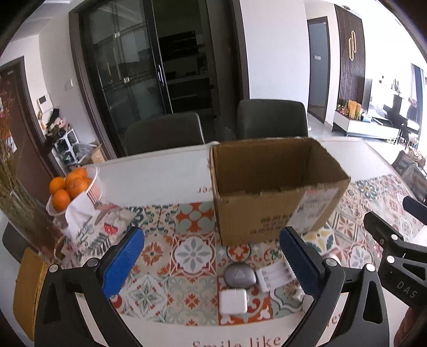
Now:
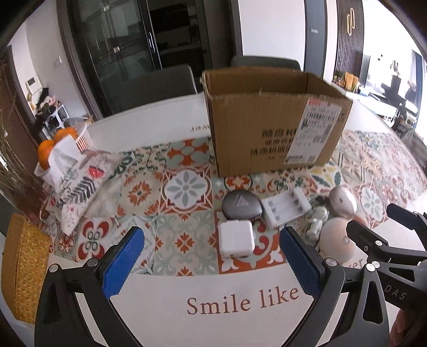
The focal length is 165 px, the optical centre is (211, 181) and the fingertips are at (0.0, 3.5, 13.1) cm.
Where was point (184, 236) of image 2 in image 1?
[191, 296]
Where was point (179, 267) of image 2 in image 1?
[187, 319]
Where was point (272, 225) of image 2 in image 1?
[263, 291]
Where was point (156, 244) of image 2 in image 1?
[168, 300]
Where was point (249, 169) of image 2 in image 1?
[248, 241]
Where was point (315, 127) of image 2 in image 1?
[310, 209]
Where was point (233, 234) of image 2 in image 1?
[231, 300]
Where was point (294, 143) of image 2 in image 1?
[290, 222]
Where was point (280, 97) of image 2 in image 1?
[278, 195]
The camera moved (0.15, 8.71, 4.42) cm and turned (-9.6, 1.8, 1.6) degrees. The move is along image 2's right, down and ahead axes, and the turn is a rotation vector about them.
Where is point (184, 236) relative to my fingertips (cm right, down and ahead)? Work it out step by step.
Same point in image 1: (191, 296)
Lens distortion: too large to triangulate
Estimated depth ≈ 23.7 cm
Right of the camera ≈ -4.2 cm
Down from the camera ≈ 8.4 cm
Offset = (right, down, depth) - fingertips = (-4.2, 8.4, 23.7) - (0.0, 3.5, 13.1) = (-4.2, 4.9, 10.6) cm
If I closed now, would that point be between the fingertips? no
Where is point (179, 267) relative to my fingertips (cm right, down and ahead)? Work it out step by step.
Same point in image 1: (187, 319)
Lens distortion: too large to triangulate
Estimated depth ≈ 20.8 cm
Right of the camera ≈ -4.5 cm
Down from the camera ≈ 12.1 cm
Offset = (right, down, depth) - fingertips = (-4.5, 12.1, 20.8) - (0.0, 3.5, 13.1) = (-4.5, 8.6, 7.7) cm
If I closed now, would that point be between the fingertips? no
